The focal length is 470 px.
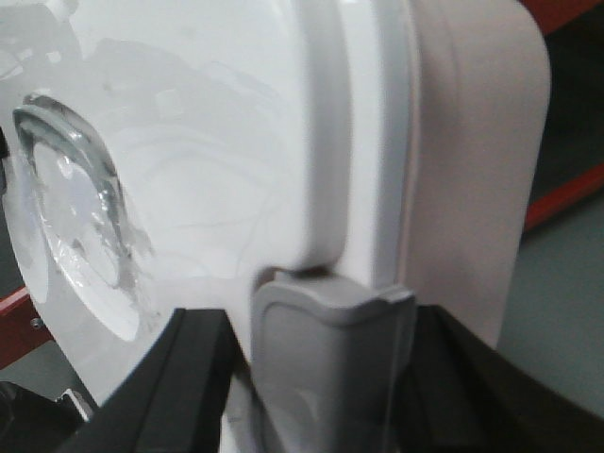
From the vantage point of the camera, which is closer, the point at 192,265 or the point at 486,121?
the point at 486,121

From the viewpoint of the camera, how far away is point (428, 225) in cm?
9.3

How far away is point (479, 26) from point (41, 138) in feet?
0.541

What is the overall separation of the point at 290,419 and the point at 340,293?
0.115 ft

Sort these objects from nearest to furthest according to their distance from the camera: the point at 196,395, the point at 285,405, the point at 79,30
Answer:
the point at 196,395 < the point at 285,405 < the point at 79,30

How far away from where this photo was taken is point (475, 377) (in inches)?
3.20

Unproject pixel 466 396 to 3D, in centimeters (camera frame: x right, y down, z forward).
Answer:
(2.8, 3.2, 8.2)

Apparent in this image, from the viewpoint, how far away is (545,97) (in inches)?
3.71

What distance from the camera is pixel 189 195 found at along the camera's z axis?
114 mm

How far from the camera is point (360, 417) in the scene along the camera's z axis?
0.093 metres

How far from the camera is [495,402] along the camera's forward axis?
0.242 feet

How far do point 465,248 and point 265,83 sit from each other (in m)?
0.055

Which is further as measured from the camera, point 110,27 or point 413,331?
point 110,27

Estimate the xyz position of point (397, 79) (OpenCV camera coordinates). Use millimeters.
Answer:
(16, -22, 78)

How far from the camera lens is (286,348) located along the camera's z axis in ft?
0.304

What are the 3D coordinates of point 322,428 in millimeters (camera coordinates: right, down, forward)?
(4, 44, 95)

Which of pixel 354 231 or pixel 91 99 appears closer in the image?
pixel 354 231

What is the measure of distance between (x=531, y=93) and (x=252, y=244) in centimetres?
6.4

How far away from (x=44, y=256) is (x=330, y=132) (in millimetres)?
251

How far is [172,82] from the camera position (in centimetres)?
10.6

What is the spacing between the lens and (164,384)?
0.268 feet

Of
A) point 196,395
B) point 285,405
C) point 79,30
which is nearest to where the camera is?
point 196,395

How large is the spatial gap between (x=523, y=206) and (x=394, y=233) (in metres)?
0.037
